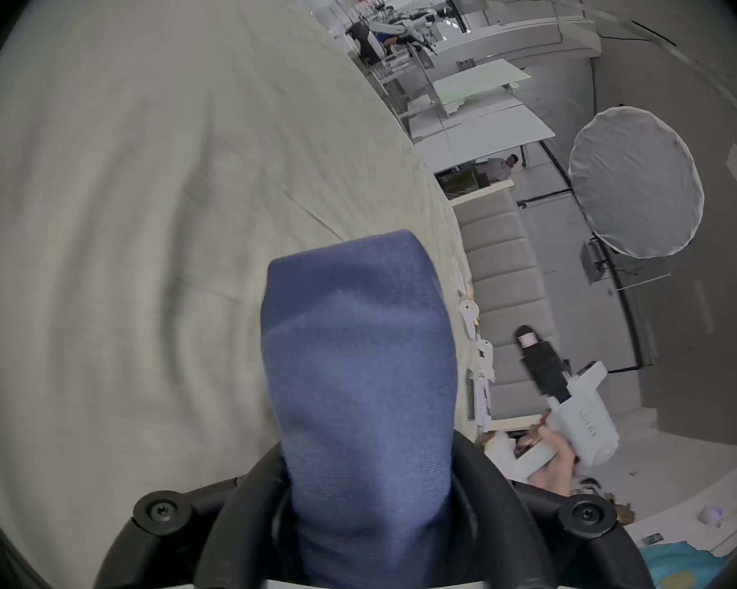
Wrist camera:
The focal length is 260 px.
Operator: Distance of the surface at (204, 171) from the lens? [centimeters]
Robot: about 16.4 cm
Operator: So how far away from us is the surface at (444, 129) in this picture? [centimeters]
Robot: about 303.5 cm
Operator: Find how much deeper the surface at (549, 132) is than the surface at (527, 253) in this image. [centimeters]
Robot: about 97.5 cm
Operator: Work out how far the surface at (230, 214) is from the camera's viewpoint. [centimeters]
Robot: about 18.2 cm
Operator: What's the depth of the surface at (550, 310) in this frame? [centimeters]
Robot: about 94.5 cm
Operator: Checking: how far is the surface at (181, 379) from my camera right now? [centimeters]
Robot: about 12.3 cm
